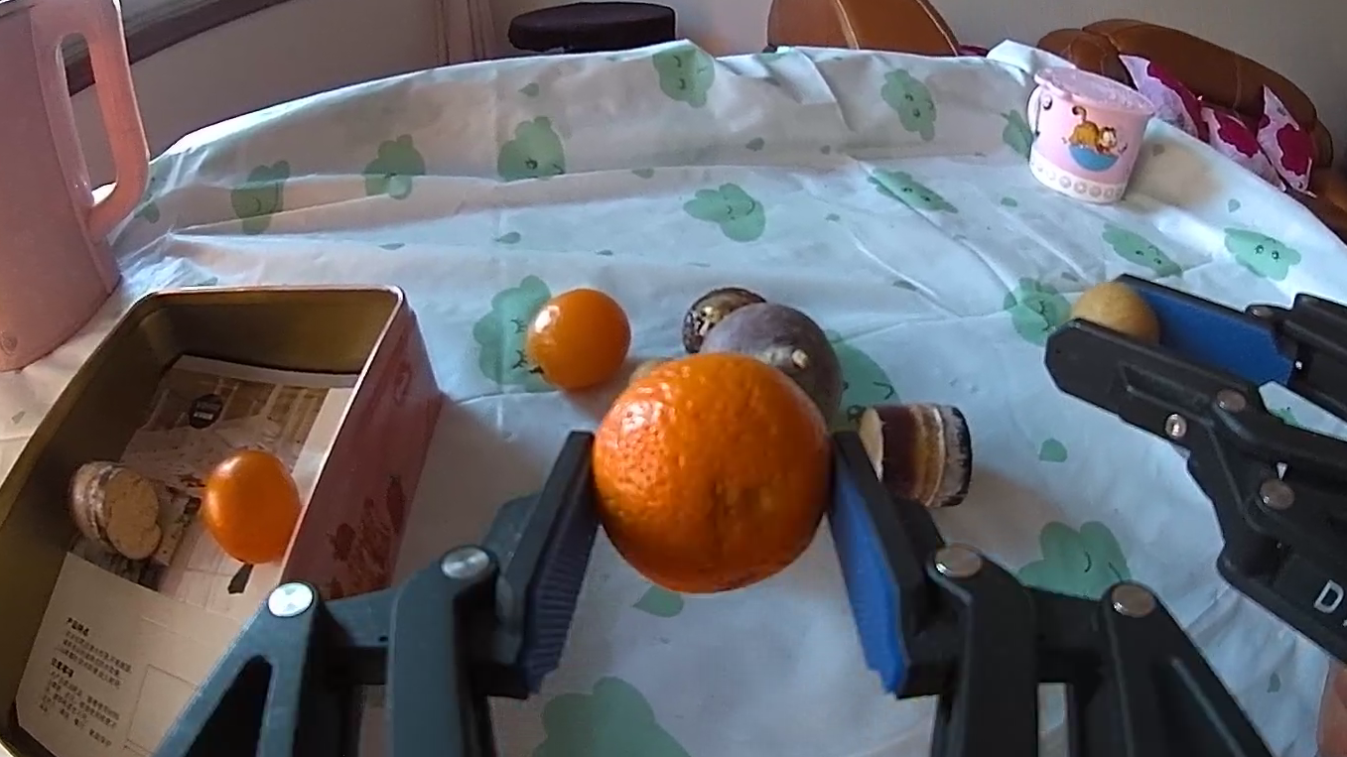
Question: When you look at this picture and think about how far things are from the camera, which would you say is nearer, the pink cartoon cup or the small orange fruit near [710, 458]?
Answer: the small orange fruit

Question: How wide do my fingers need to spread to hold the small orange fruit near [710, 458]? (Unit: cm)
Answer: 4.1 cm

